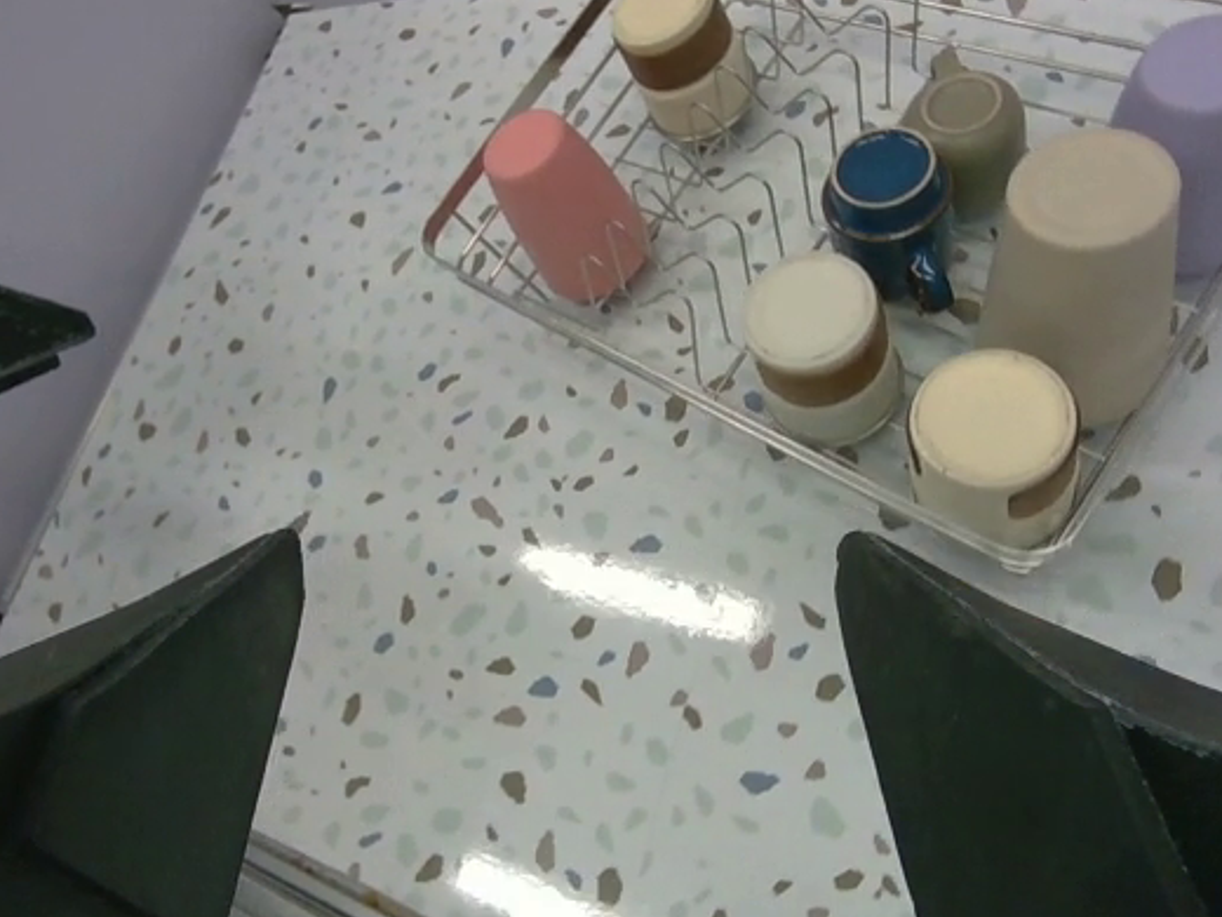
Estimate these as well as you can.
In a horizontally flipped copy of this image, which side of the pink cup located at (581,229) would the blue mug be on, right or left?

Left.

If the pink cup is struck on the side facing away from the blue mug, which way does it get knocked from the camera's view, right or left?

Right.

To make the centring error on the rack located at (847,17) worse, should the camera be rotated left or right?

Left.

